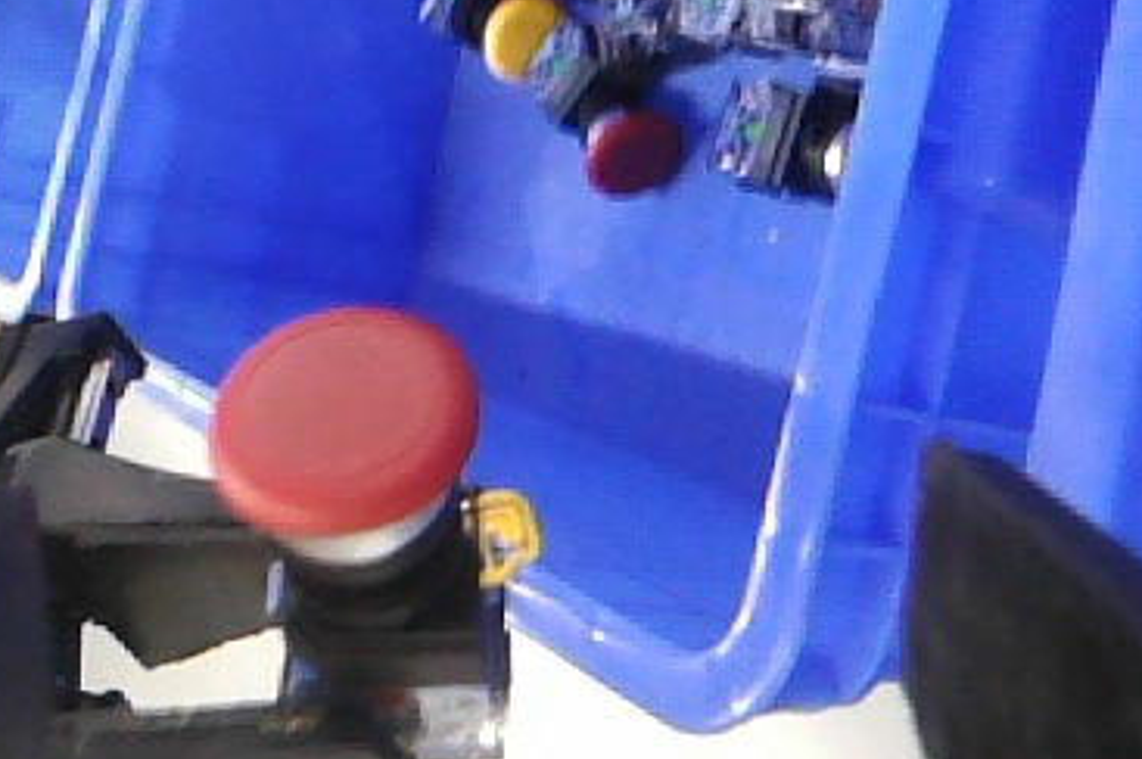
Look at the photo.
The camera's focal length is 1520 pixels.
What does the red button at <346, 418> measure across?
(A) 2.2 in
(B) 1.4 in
B

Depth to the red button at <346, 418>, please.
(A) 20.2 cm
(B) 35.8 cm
A

